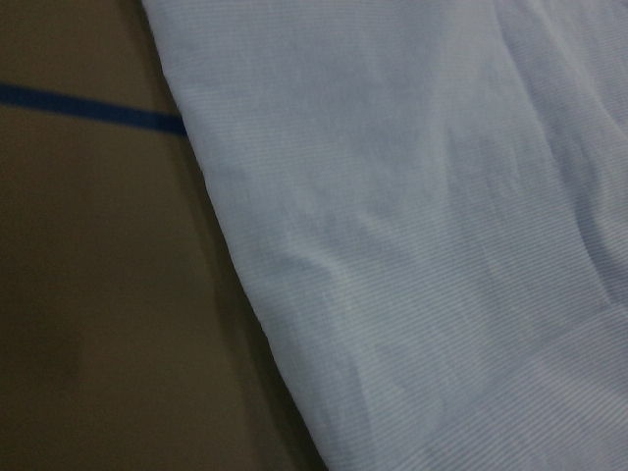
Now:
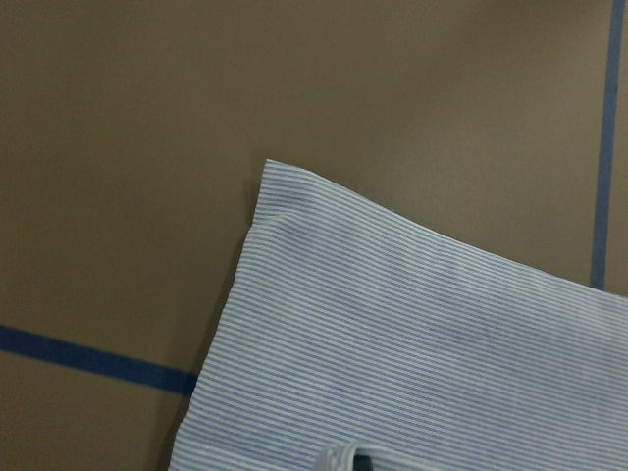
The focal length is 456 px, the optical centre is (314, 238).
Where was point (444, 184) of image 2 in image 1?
out of view
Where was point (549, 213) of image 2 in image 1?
out of view
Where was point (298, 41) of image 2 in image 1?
out of view
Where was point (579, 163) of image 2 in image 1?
out of view
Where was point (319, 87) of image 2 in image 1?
out of view
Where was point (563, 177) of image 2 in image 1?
out of view
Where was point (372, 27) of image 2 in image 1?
out of view
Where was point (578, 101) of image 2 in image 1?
out of view
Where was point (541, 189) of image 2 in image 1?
out of view
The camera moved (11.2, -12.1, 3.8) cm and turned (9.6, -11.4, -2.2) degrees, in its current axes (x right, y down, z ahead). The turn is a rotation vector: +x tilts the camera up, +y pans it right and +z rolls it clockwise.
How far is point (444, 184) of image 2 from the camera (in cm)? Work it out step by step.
In image 1: out of view, so can't triangulate
Depth by eye ≈ 25.8 cm
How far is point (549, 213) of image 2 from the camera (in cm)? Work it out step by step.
In image 1: out of view, so can't triangulate
Depth by eye ≈ 27.0 cm
